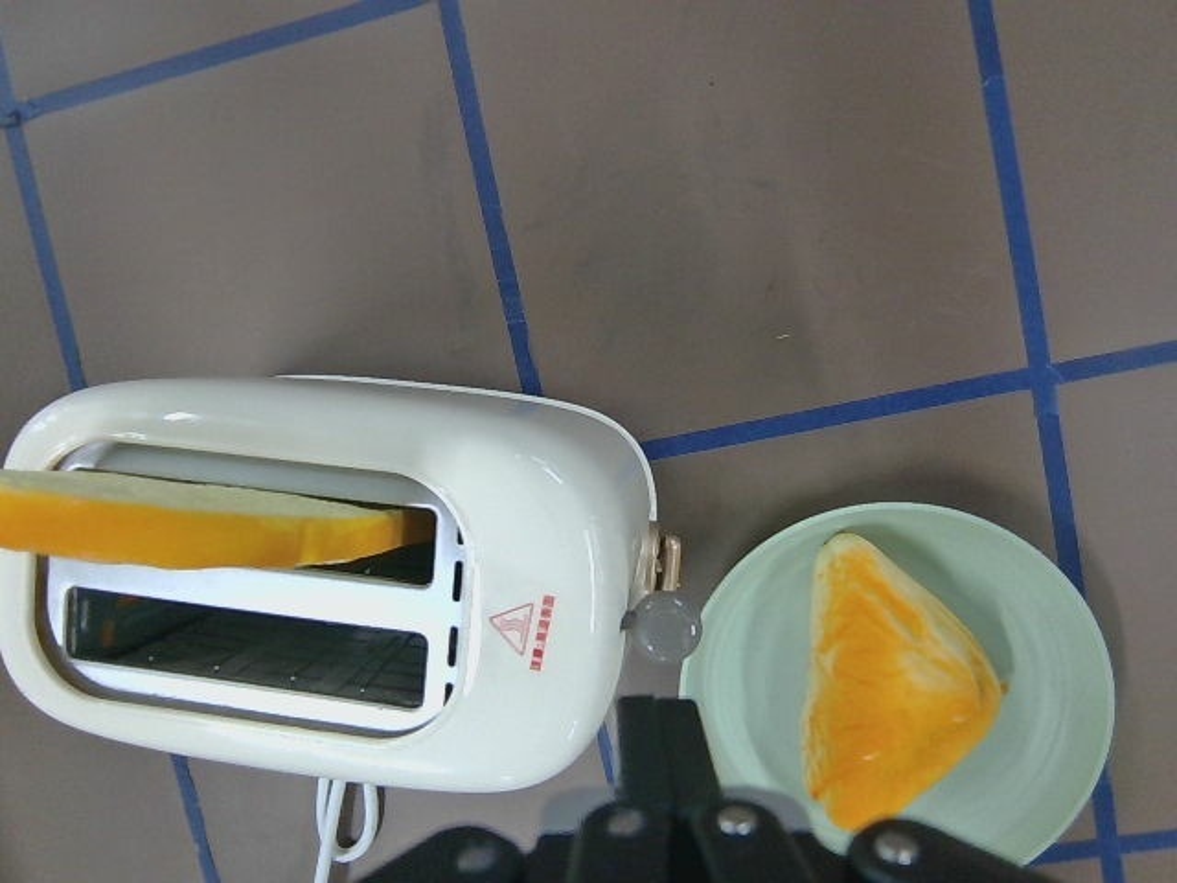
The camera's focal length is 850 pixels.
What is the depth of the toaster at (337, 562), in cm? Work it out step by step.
Real size ≈ 13.6 cm
Endpoints: (318, 775), (354, 379)
Size in the image = √((354 − 318)² + (775 − 379)²) = 398 px
Distance = focal length × real size / size in the image = 850 × 13.6 / 398 = 29.0 cm
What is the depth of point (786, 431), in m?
0.416
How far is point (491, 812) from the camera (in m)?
0.464
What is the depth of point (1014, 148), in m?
0.386
